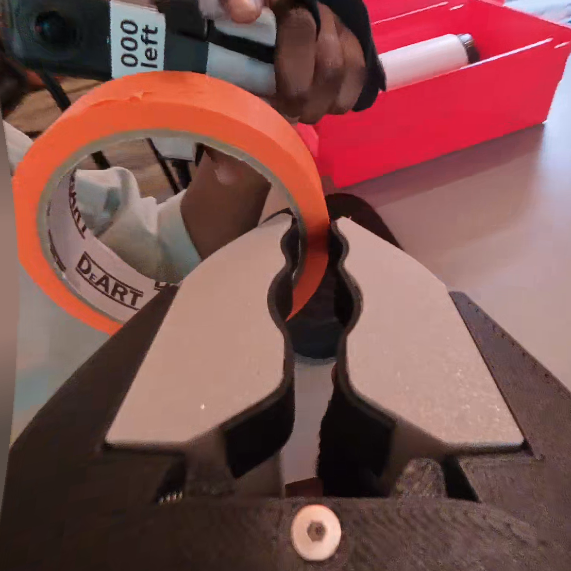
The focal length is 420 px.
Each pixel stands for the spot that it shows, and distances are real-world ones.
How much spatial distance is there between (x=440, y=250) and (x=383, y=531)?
13.43 inches

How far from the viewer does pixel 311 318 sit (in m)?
0.322

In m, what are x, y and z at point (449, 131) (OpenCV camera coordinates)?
(0.180, -0.171, 0.426)

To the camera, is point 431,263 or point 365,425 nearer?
point 365,425

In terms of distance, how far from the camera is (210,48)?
0.191m

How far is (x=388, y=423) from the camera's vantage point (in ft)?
0.225

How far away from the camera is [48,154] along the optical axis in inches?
4.36

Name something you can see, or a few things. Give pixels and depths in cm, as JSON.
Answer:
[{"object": "tape", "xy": [164, 102], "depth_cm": 10.3}, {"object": "red bin", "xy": [437, 116], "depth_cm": 40.7}]

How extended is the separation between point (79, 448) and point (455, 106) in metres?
0.446

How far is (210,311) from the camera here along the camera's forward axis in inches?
3.57

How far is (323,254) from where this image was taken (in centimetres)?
13.7

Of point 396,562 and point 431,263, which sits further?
point 431,263

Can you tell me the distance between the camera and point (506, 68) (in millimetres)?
380

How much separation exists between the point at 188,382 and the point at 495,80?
447 millimetres

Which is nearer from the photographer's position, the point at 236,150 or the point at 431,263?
the point at 236,150

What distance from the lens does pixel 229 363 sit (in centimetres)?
7.9

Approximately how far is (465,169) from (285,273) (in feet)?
1.315

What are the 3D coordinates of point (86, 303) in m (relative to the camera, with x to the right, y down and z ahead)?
(-0.066, 0.004, 0.145)
